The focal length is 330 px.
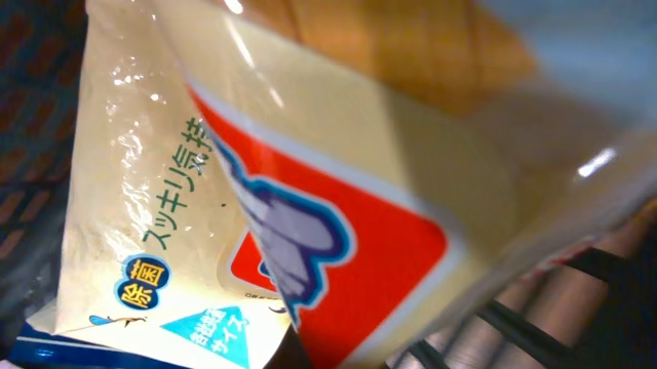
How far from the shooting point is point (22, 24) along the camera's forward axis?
162 millimetres

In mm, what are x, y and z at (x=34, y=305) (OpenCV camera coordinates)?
(-252, 103, 281)

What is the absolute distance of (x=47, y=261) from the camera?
27.7 centimetres

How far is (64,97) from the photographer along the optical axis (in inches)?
8.40

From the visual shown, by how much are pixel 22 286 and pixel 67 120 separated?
0.500ft

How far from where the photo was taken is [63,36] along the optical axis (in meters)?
0.186

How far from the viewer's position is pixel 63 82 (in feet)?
0.673

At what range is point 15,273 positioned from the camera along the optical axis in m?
0.263

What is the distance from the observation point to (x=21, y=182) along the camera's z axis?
22.1cm

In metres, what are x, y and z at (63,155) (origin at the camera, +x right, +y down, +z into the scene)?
(-0.197, -0.022, 0.244)

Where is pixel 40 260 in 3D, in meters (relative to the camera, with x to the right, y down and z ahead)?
(-0.239, 0.063, 0.273)

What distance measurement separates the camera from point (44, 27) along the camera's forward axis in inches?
6.83

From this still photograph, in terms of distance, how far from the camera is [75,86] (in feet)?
0.715
